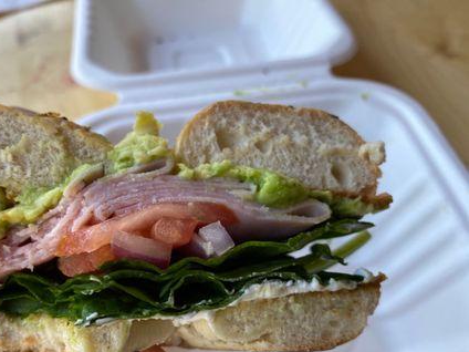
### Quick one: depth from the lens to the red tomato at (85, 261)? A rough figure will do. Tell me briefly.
The depth is 0.19 m.

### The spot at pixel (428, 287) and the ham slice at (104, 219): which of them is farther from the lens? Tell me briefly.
It's the spot at pixel (428, 287).

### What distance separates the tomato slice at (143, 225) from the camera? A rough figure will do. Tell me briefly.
About 0.18 m from the camera.

